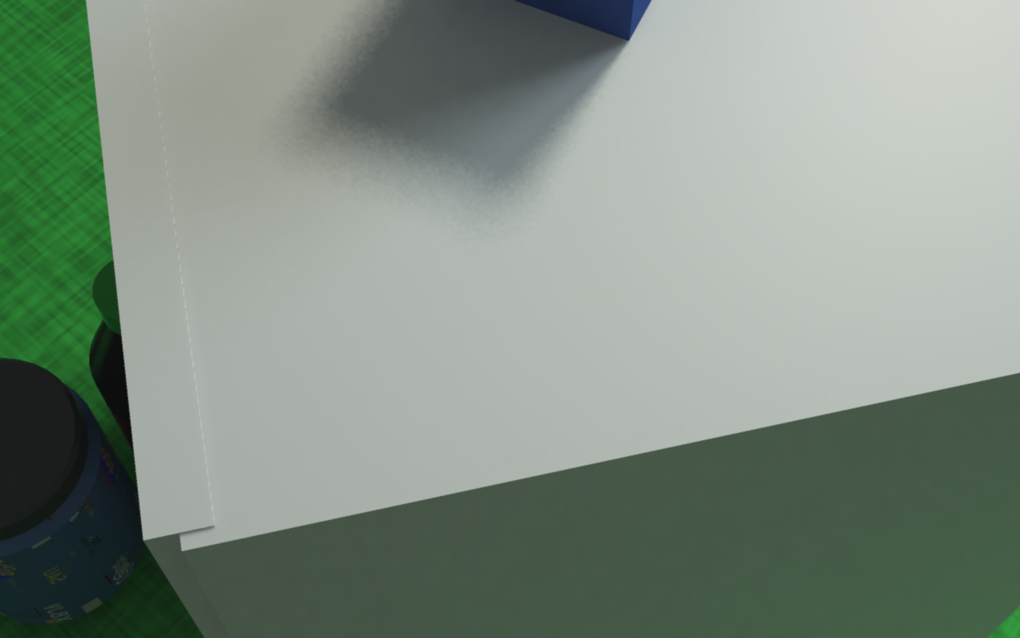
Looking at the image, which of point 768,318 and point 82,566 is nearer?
point 768,318

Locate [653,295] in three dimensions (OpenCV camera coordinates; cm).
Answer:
(2.9, -0.5, 28.5)

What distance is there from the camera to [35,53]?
2.621ft

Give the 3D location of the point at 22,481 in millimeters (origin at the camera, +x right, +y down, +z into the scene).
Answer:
(-192, 64, 547)

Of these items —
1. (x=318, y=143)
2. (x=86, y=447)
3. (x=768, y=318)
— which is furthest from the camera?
(x=86, y=447)

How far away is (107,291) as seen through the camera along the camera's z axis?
1.726ft

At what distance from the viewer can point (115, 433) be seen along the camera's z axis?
2.230ft

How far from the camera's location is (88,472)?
0.568 m

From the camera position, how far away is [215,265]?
28.8cm

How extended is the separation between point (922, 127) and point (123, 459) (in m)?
0.473

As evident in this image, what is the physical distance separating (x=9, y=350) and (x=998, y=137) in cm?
53.9

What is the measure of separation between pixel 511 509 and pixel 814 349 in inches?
2.70

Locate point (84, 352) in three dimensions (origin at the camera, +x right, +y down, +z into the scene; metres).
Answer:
(-0.215, 0.017, 0.702)

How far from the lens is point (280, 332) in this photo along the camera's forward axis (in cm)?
28.0

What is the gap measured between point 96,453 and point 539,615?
0.294 m

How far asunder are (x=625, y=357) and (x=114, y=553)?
40.0cm

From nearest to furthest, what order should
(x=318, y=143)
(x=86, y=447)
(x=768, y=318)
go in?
(x=768, y=318), (x=318, y=143), (x=86, y=447)

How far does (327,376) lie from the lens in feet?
0.903

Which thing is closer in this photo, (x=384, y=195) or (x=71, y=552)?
(x=384, y=195)

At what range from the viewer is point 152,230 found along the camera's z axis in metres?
0.291

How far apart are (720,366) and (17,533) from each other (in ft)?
1.207

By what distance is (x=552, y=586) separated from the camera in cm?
32.4
